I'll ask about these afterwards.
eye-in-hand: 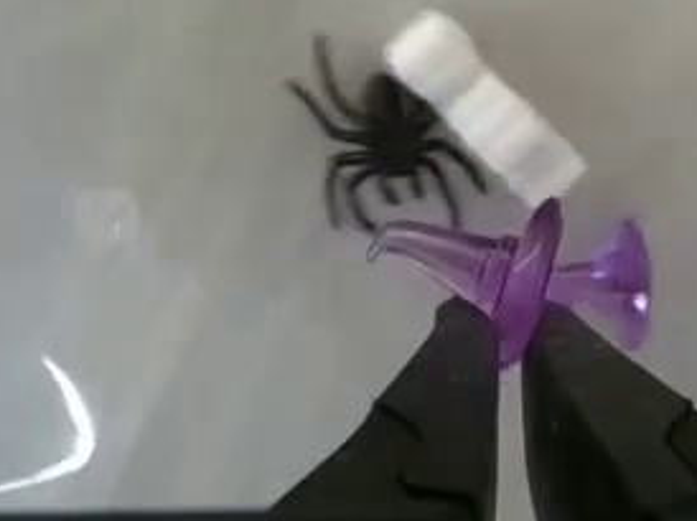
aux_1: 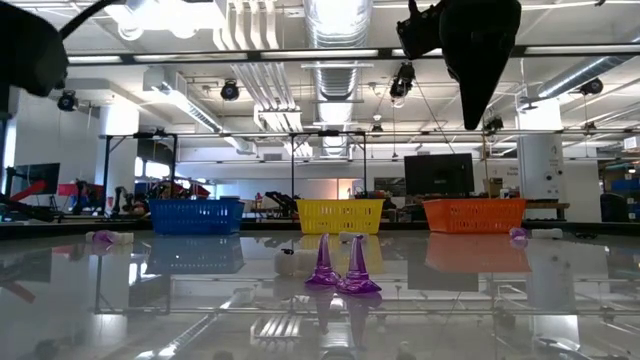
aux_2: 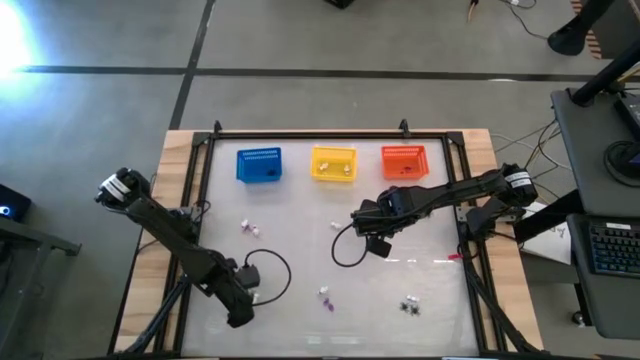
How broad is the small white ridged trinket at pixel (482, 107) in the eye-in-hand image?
11 mm
